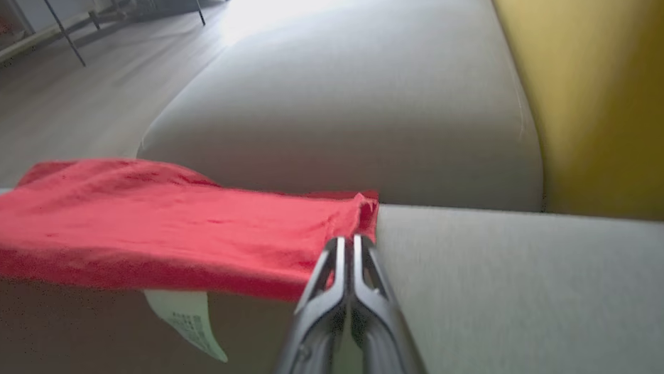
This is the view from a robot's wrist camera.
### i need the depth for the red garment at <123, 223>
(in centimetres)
approx. 26.9 cm

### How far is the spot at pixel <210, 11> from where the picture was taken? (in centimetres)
approx. 253.0 cm

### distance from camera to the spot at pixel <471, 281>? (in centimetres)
approx. 20.4 cm

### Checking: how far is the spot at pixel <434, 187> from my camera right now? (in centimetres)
approx. 39.6 cm

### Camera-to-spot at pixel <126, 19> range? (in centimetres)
approx. 269.2 cm

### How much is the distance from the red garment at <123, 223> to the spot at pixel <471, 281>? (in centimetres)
approx. 25.2 cm

